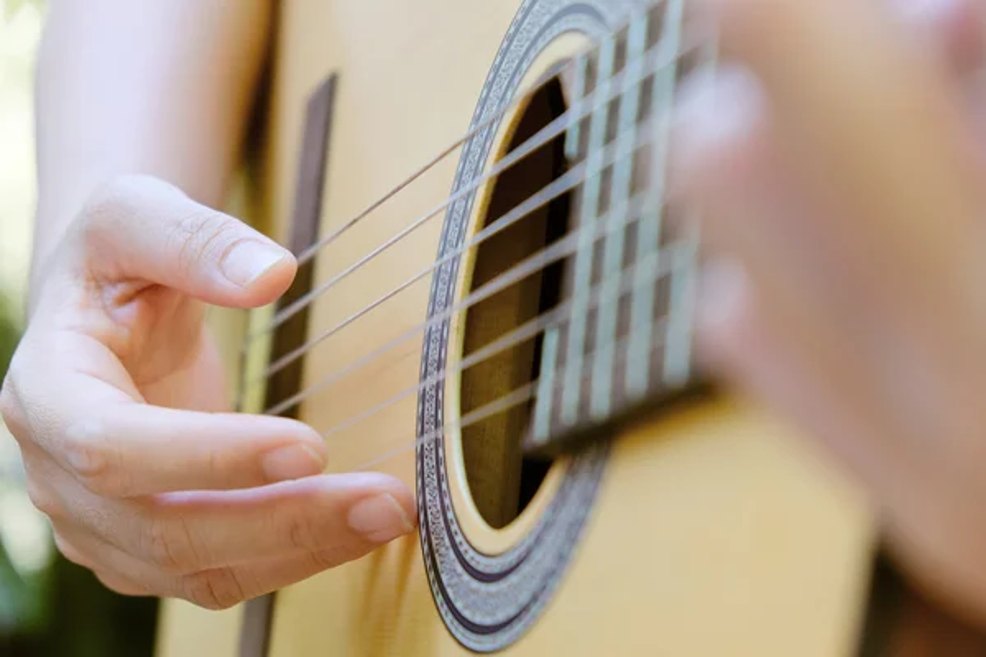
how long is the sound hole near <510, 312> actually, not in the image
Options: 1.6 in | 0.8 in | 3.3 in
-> 3.3 in
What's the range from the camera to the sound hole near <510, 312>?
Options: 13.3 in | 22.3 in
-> 13.3 in
